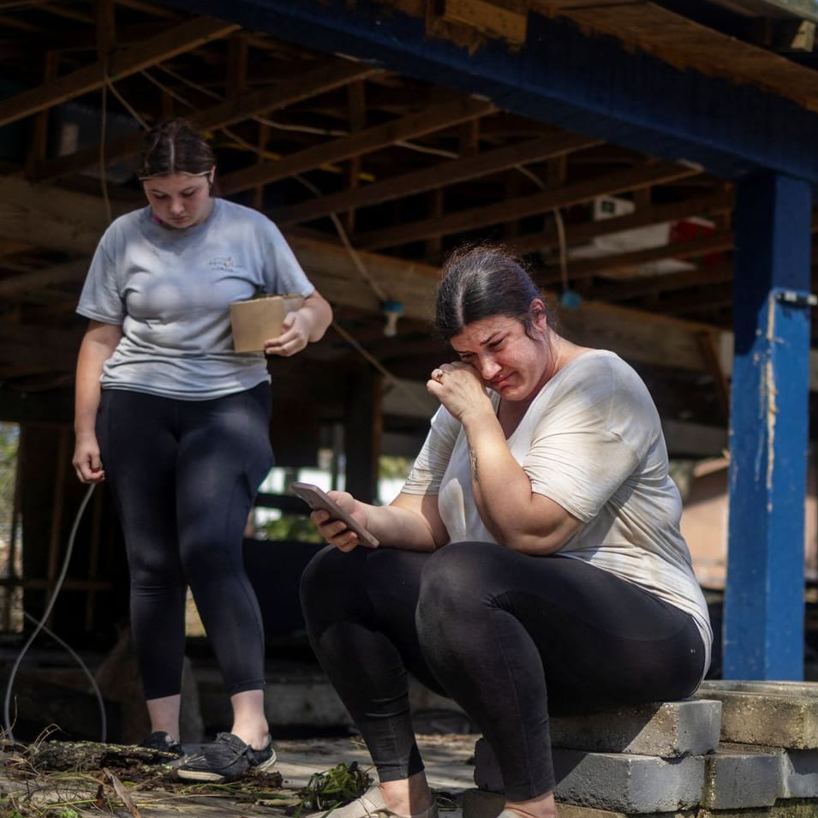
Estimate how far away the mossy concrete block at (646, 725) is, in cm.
308.4
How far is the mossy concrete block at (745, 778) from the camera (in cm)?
318.4
